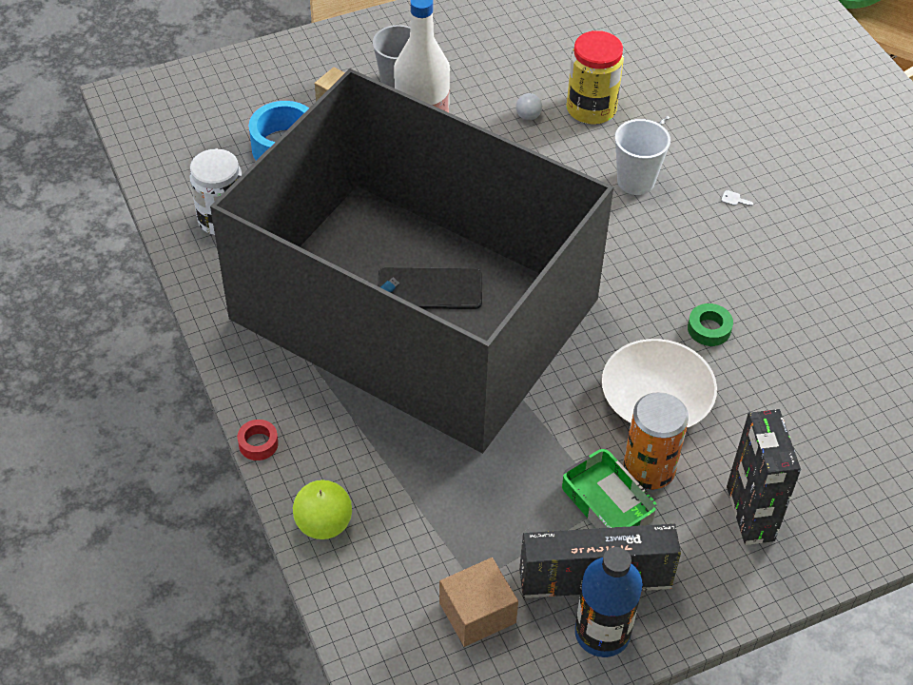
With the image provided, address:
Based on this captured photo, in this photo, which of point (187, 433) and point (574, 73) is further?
point (187, 433)

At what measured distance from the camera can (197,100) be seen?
225.8 cm

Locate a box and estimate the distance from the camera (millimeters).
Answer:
[478, 601], 1681 millimeters

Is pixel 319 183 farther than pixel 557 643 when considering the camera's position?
Yes

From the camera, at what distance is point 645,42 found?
7.732ft

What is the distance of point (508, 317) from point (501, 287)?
31.5 centimetres

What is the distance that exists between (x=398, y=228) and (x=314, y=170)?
158mm

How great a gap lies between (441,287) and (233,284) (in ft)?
0.936

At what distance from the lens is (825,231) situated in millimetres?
2112

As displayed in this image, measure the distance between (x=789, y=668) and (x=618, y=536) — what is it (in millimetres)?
984

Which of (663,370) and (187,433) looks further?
(187,433)

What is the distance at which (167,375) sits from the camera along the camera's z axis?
290.5cm

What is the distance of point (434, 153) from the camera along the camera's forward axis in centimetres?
199.9

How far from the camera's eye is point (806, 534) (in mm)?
1806

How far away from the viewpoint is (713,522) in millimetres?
1813

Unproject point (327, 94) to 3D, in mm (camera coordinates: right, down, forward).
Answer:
(-169, -325, 1950)

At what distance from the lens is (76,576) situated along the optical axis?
8.630 ft

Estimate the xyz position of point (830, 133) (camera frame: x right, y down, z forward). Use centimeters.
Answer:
(56.2, -31.4, 223.5)
